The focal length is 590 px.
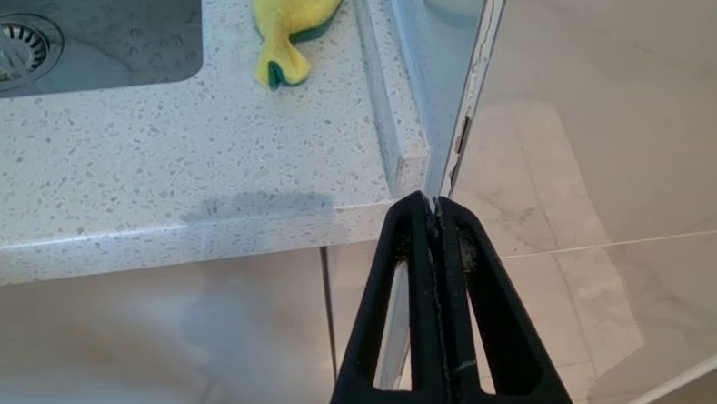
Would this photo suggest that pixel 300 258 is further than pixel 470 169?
Yes

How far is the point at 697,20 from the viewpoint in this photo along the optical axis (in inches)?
7.90

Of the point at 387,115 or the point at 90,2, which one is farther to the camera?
the point at 90,2

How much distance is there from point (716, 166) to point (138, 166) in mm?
308

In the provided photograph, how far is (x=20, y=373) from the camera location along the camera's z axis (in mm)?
504

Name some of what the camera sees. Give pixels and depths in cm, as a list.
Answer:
- sponge [293,14]: 36.5 cm

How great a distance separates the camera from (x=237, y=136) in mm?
339

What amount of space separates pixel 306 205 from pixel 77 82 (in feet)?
1.387

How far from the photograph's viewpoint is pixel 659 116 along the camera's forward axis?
250mm

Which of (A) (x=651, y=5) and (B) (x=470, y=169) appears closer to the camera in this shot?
(A) (x=651, y=5)

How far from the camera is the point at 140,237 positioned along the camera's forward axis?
12.22 inches

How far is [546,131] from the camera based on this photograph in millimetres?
247

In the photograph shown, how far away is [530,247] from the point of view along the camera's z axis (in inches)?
13.97

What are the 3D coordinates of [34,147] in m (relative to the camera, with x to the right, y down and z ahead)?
(-0.181, -0.030, 0.333)

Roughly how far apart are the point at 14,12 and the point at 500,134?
639 millimetres

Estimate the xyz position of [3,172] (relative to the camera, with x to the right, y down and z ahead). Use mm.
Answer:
(-194, -16, 324)

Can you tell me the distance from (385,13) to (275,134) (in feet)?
0.300

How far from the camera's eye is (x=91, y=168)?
0.326 meters
